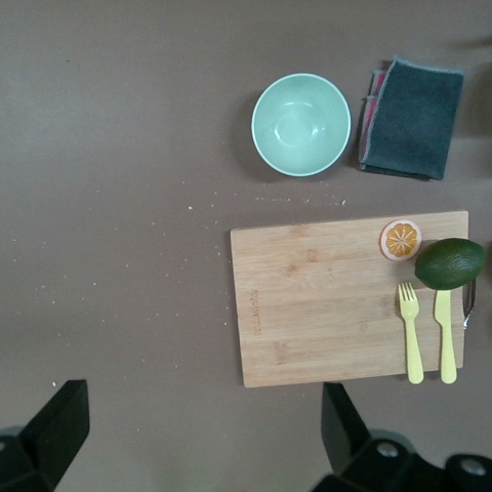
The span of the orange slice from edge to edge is six centimetres.
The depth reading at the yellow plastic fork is fifty-five centimetres.
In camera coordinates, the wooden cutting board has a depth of fifty-seven centimetres.
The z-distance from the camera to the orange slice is fifty-four centimetres.
